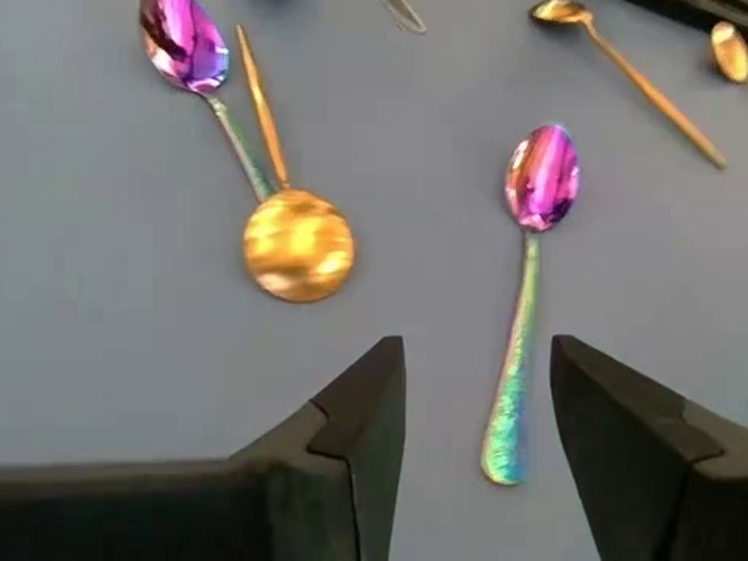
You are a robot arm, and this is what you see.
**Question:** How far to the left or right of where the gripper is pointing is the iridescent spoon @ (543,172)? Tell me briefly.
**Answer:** Relative to the jaws, the side-to-side position of the iridescent spoon @ (543,172) is 5.4 cm right.

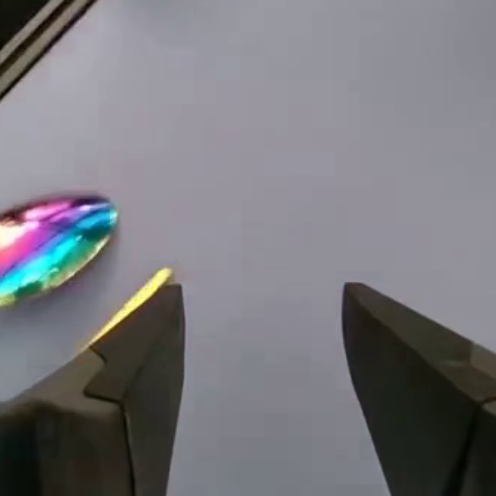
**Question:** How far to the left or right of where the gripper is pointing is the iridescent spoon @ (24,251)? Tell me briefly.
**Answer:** Relative to the jaws, the side-to-side position of the iridescent spoon @ (24,251) is 8.3 cm left.

